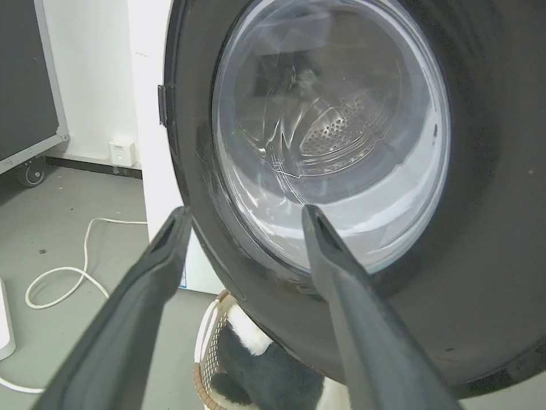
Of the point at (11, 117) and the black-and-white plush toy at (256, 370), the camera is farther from the point at (11, 117).
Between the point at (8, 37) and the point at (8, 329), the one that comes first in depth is the point at (8, 329).
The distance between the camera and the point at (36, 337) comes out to 0.55 metres.
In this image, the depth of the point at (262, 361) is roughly 0.47 metres.
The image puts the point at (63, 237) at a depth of 0.81 metres.
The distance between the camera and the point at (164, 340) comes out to 0.59 metres.
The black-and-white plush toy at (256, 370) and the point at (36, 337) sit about 0.48 metres from each other.
